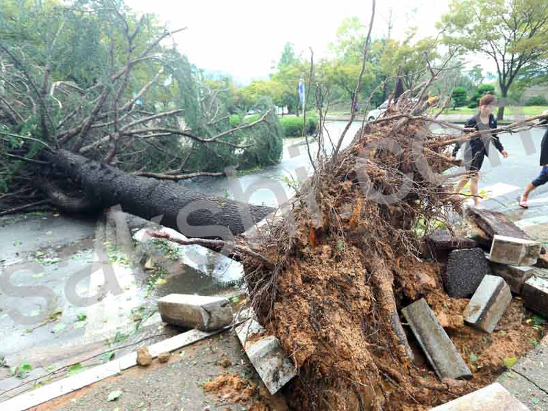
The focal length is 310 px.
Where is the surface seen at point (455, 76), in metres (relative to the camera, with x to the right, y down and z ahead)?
(1.73, -1.23, 2.86)

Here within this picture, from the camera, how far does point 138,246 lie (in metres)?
4.64

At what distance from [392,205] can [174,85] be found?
5.35 meters

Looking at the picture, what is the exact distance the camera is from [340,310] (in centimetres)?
194

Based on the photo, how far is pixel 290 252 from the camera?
7.08 ft

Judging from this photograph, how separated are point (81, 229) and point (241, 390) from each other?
15.0ft

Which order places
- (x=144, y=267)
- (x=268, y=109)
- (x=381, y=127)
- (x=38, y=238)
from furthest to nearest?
(x=268, y=109)
(x=38, y=238)
(x=144, y=267)
(x=381, y=127)

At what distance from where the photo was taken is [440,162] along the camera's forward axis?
8.70ft

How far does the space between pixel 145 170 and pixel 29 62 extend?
104 inches

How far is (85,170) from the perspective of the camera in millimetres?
5472

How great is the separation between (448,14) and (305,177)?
20.1 metres

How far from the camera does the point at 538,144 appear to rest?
923cm

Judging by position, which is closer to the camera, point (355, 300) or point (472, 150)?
point (355, 300)

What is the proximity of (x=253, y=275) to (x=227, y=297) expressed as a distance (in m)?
1.14

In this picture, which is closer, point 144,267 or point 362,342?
point 362,342

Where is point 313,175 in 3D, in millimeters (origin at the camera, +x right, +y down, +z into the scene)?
(316, -237, 2431)

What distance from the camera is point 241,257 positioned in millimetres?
2318

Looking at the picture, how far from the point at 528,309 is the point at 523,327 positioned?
26cm

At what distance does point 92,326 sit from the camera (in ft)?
9.92

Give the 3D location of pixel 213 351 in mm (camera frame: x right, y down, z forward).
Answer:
(-466, 1127, 2399)

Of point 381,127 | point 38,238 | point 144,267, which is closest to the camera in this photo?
point 381,127

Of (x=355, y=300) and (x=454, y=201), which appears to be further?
(x=454, y=201)

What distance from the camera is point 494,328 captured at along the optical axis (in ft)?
7.80
